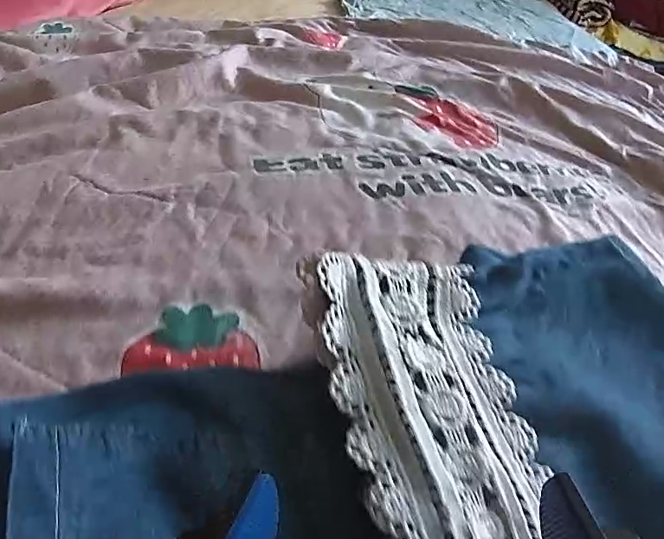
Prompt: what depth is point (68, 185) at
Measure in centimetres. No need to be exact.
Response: 28 centimetres

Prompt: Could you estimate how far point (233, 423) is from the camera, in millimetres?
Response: 155 millimetres

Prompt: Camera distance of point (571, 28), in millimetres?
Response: 947 millimetres

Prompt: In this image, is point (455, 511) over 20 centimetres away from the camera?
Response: nope

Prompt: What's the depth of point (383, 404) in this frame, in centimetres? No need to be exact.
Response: 15 centimetres

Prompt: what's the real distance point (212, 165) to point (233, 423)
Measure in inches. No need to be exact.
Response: 8 inches

